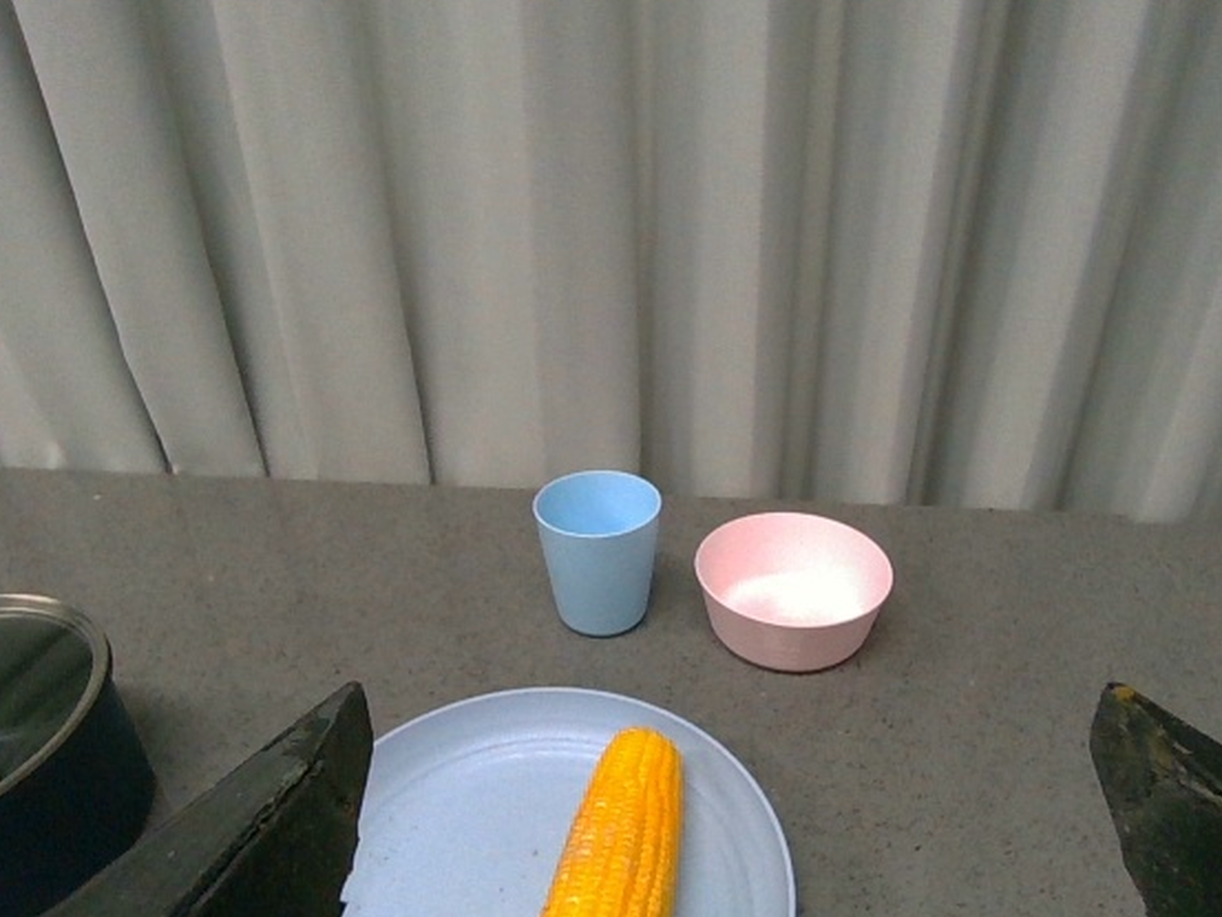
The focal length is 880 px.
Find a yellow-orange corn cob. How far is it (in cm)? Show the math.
Pixel: (608, 873)
Endpoints: (557, 873), (675, 892)
Size in the image = sqrt((675 - 557)^2 + (892 - 873)^2) = 120 px
Real size: about 4.9 cm
Depth = focal length * real size / size in the image = 880 * 4.9 / 120 = 35.9 cm
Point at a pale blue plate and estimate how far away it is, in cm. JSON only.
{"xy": [432, 851], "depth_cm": 40.9}
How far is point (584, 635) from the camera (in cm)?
55.4
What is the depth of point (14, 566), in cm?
63.3
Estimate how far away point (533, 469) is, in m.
0.712
